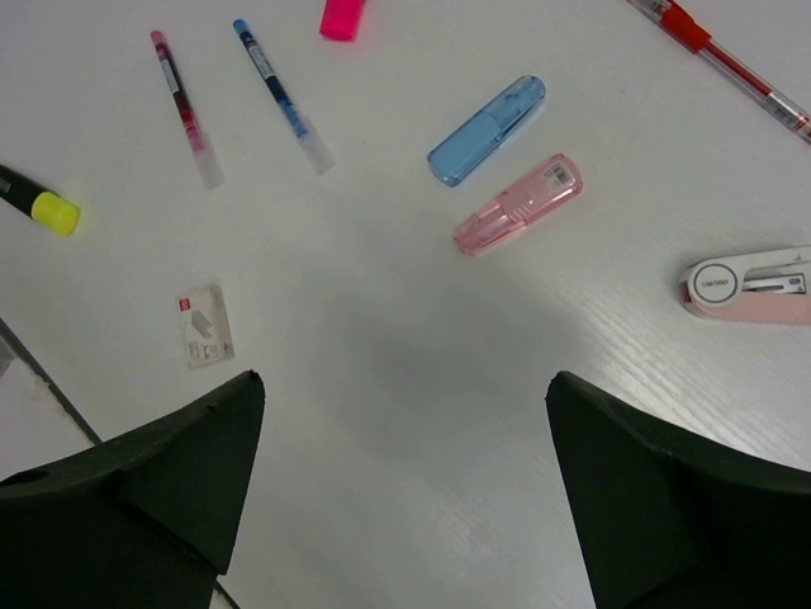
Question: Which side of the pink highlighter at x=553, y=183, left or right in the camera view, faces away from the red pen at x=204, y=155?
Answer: Right

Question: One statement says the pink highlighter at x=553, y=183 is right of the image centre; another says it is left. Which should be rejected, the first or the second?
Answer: The second

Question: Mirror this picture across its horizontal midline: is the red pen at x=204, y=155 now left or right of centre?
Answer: Left

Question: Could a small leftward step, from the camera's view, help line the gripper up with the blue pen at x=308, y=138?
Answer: Yes

